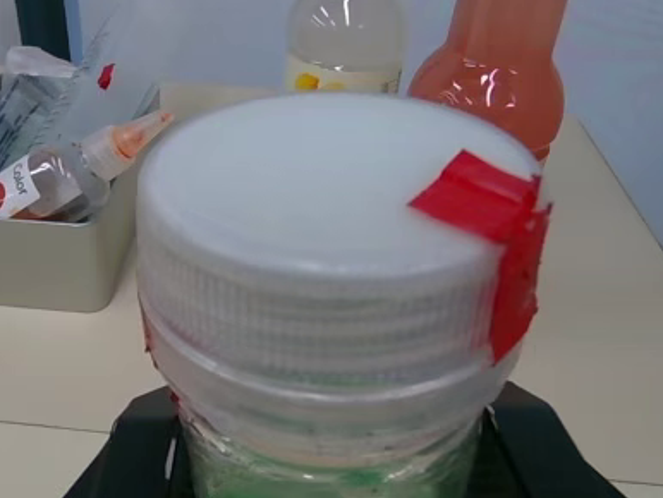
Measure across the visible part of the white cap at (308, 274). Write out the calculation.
Physical span ≈ 3.1 cm
Edges: (139, 254), (492, 296)
Apparent span = sqrt((492 - 139)^2 + (296 - 254)^2) = 355 px
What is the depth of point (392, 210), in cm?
6.0
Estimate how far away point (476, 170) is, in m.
0.064
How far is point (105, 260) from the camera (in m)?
0.339
